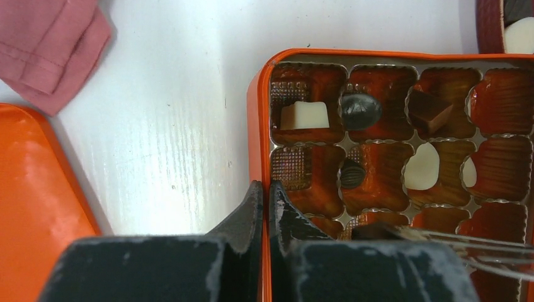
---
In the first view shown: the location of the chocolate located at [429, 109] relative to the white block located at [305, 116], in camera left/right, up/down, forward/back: 8.1 centimetres right, 0.5 centimetres up and 0.7 centimetres forward
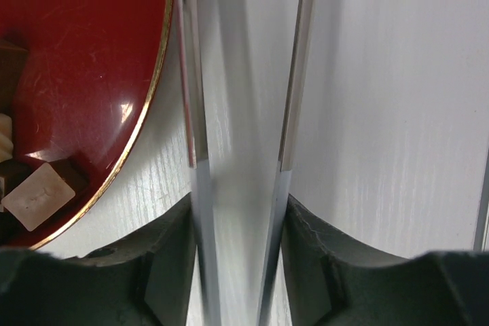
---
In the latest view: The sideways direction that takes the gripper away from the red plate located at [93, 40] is right.
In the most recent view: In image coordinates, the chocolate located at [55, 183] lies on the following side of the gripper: left.
